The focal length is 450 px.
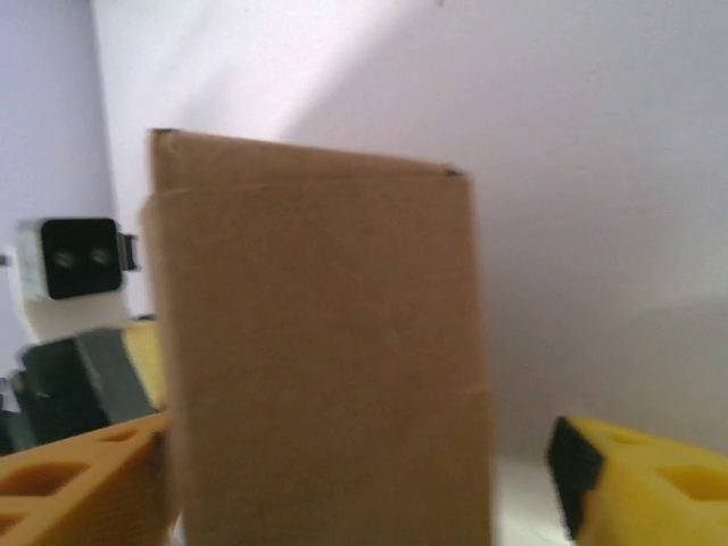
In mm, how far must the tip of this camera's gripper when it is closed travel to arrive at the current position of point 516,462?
55

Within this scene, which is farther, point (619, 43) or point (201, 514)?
point (619, 43)

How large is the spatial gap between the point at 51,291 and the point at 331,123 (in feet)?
0.554

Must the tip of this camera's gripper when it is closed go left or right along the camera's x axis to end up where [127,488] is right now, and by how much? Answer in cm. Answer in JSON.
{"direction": "left", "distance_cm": 4.1}

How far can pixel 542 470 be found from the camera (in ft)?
0.388

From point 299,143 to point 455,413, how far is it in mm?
160

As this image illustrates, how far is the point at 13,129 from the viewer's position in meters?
0.583

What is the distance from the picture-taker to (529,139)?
110mm

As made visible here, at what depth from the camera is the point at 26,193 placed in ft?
1.954

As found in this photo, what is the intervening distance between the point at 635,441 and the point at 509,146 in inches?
2.89

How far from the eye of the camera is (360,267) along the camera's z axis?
0.068 meters

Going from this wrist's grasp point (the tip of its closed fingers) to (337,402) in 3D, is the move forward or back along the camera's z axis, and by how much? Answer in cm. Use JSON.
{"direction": "back", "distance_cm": 2.6}

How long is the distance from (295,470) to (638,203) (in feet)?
0.277

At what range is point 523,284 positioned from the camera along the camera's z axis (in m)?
0.116

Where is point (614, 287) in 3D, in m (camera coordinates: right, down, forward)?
(0.055, 0.003, 0.097)

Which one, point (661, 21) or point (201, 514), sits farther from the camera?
point (661, 21)

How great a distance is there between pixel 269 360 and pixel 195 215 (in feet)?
0.075

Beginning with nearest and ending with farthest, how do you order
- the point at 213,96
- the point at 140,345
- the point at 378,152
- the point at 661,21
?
the point at 661,21, the point at 378,152, the point at 140,345, the point at 213,96

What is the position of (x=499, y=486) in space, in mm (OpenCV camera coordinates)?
(39, 63, 131)

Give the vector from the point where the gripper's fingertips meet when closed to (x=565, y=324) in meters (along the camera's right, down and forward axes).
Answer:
(0.048, -0.023, 0.014)

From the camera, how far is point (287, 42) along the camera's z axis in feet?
0.652

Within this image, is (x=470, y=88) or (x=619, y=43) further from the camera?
(x=470, y=88)

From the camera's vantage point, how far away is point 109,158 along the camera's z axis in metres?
0.651

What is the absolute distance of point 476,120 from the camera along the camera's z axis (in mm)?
122

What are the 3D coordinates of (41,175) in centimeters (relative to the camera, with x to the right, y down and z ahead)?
(-44.8, -13.3, 60.6)

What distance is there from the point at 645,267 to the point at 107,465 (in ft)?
0.350

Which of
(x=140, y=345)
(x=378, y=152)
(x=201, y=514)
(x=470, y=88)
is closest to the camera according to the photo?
(x=201, y=514)
